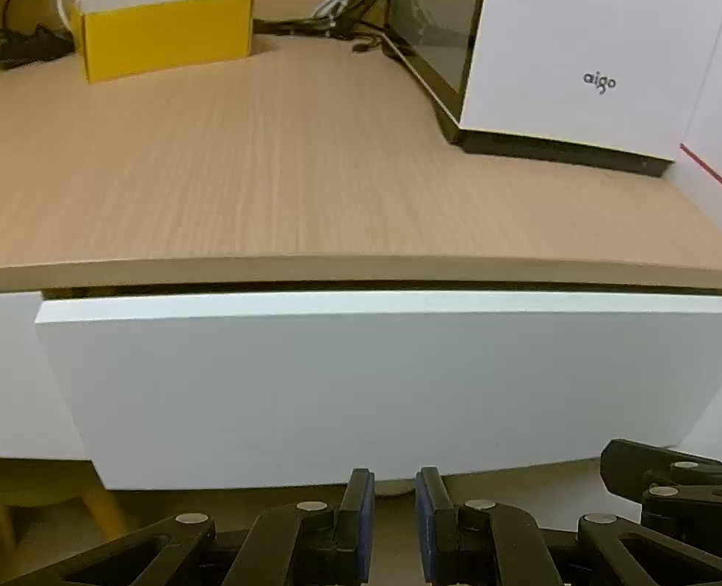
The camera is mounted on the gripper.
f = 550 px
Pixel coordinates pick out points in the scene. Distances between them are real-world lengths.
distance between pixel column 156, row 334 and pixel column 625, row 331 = 0.275 meters.
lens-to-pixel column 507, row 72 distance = 0.366 meters.
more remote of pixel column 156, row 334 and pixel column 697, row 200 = Pixel column 697, row 200.
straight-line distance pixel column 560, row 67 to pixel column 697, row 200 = 0.149 meters.
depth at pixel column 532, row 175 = 0.377 meters.
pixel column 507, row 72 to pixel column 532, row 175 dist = 0.077 meters.
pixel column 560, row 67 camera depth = 0.361 meters.
